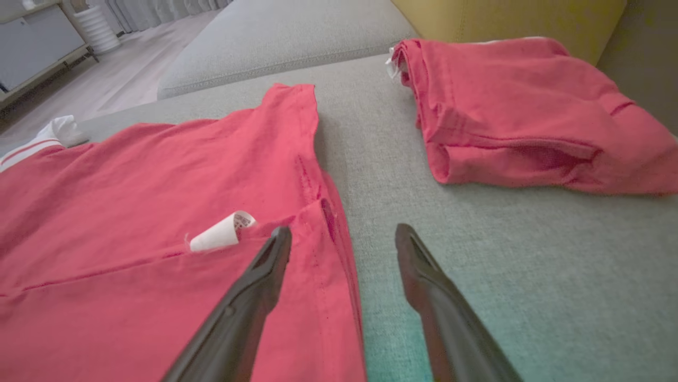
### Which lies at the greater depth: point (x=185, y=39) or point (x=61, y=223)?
The more distant is point (x=185, y=39).

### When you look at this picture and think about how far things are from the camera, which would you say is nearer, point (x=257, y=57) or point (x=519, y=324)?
Pretty sure it's point (x=519, y=324).

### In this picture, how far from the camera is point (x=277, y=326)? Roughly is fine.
Somewhere near 12 centimeters.

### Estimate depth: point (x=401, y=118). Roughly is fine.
Approximately 21 centimeters.

